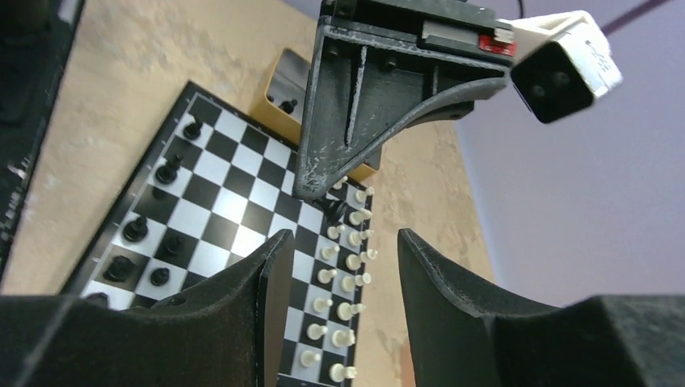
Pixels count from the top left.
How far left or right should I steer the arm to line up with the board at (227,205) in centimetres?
12.4 left
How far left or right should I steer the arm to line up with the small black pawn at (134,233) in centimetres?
17.8 left
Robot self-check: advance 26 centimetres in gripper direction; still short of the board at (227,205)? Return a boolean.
false
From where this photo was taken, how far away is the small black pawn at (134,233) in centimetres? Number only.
29.2
